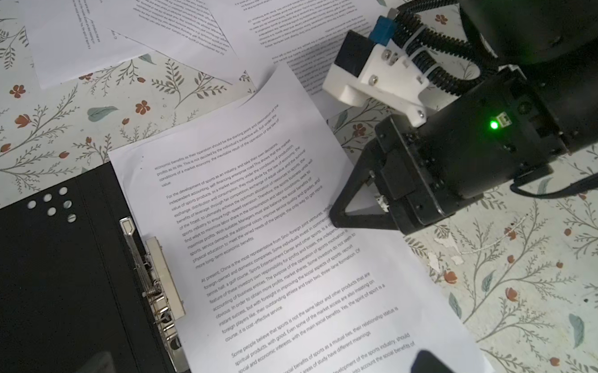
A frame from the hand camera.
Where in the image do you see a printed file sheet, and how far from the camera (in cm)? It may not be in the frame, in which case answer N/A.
273,254, 28.2 cm
